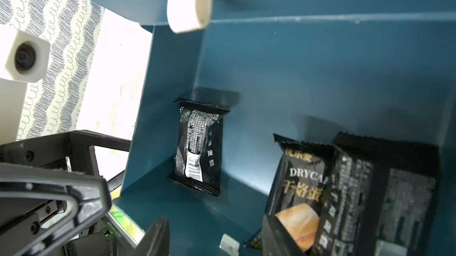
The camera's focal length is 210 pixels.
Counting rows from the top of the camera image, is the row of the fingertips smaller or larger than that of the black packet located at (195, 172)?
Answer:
Larger
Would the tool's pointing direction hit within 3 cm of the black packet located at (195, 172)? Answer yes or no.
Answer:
No
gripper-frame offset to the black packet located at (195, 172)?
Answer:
1.6 cm left; 4.2 cm down; 8.0 cm forward
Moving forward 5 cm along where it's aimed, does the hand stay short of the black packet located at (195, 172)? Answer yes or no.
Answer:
Yes
